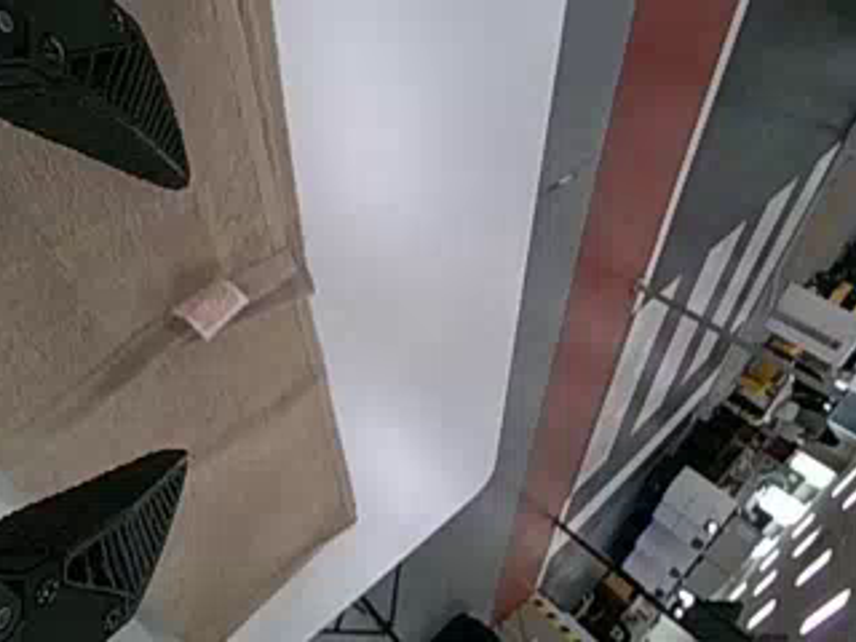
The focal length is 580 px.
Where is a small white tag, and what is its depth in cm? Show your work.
Location: (212, 308)
Edge pixels: (191, 325), (233, 284)
Size in the image = sqrt((233 - 191)**2 + (325 - 284)**2) = 59 px
Actual size ~ 3.0 cm
Depth = focal length * actual size / size in the image = 580 * 3.0 / 59 = 29.5 cm
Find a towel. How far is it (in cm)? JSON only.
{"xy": [41, 279], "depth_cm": 24.0}
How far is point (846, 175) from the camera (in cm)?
604.9
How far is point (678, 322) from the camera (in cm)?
461.1
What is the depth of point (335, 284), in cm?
36.4
